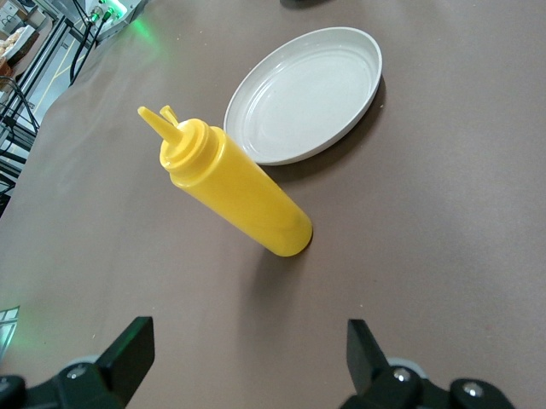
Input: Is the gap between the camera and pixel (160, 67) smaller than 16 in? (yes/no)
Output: no
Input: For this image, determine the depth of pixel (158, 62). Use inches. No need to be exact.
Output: 28 in
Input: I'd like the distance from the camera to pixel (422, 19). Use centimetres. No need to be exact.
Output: 37 cm
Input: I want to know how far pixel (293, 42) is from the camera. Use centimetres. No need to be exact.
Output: 43 cm
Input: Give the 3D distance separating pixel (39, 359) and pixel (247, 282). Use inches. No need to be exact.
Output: 13 in
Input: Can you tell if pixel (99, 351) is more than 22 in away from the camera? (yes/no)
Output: no
